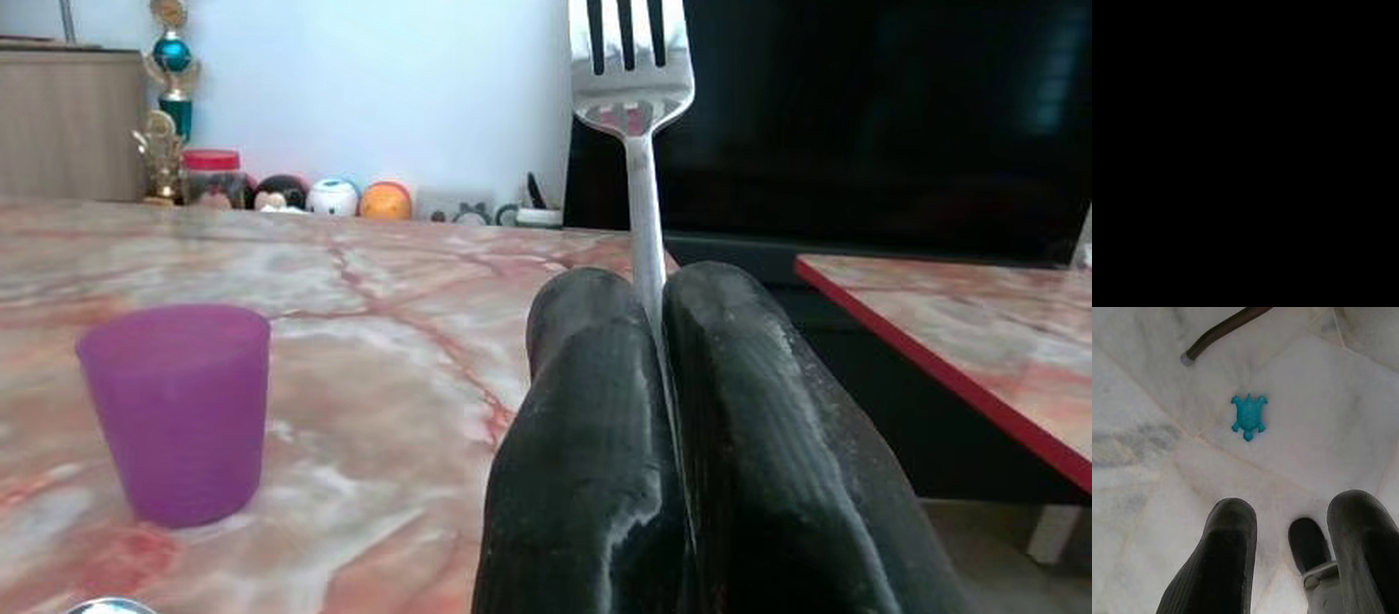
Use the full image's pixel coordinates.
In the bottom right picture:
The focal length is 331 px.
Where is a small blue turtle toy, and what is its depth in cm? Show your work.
Pixel: (1247, 414)
Edges: (1249, 394), (1249, 441)
Apparent size = 441 - 394 = 47 px
Actual size ≈ 9.2 cm
Distance from the camera = focal length × actual size / apparent size = 331 × 9.2 / 47 = 64.8 cm
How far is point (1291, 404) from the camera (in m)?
0.65
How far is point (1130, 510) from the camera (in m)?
0.68
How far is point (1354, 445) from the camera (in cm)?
64.2
